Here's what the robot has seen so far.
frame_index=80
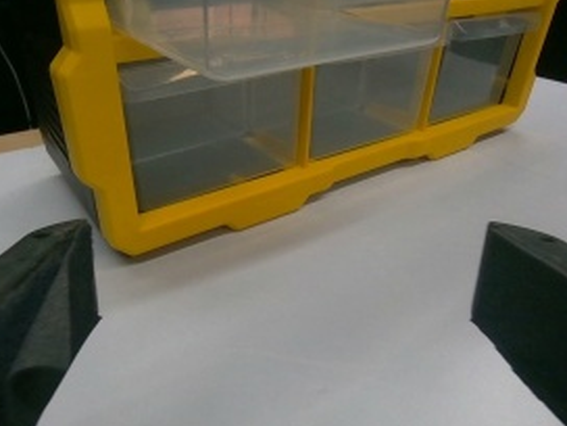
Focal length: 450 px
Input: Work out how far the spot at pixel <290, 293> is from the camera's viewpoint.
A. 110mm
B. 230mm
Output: B.
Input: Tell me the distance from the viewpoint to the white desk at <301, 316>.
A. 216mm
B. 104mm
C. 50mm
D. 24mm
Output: A.
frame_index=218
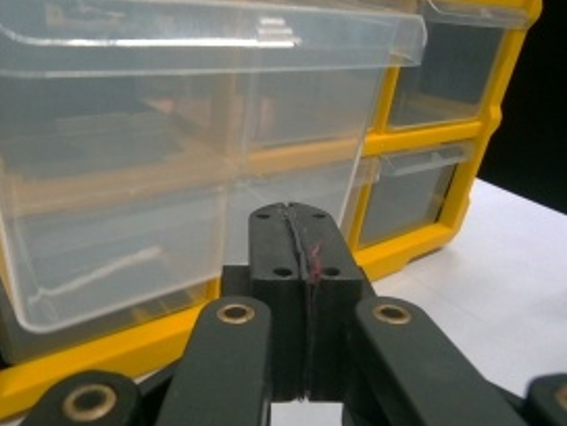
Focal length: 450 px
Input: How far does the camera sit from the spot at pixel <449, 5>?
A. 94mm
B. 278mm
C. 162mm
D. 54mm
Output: B.
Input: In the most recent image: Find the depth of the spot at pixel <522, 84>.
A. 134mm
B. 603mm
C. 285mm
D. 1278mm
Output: D.
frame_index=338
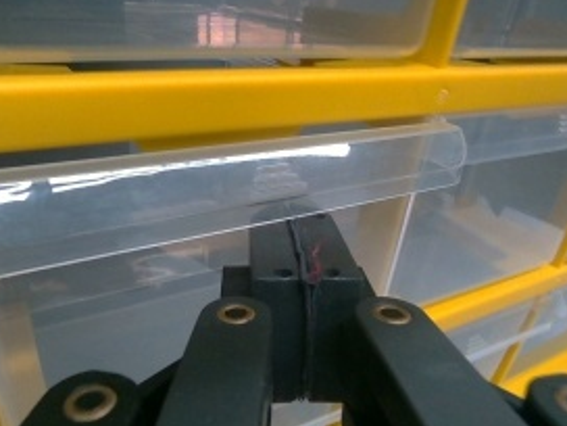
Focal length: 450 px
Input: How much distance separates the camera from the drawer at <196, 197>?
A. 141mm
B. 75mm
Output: B.
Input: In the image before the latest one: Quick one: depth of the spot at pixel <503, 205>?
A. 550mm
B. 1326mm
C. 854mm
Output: A.
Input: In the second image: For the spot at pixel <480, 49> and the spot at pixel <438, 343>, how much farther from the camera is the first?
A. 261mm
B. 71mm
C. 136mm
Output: A.
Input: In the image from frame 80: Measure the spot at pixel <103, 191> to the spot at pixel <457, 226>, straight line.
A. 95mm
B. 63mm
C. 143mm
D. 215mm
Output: D.
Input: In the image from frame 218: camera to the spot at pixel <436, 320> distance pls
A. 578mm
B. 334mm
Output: B.
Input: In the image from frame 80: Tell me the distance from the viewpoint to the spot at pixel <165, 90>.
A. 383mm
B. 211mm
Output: B.
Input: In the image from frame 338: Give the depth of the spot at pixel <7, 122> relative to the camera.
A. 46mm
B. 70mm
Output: B.
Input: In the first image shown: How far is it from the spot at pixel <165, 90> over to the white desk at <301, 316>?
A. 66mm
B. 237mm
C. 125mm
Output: C.
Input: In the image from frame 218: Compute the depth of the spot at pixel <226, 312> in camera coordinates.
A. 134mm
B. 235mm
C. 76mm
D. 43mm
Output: C.
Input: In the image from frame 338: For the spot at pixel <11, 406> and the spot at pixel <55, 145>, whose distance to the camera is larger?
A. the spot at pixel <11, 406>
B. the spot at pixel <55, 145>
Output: A.
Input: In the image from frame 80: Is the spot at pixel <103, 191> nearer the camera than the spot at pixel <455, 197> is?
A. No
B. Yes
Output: B.
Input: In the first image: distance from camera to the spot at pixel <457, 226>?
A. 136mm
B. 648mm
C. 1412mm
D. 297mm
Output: D.
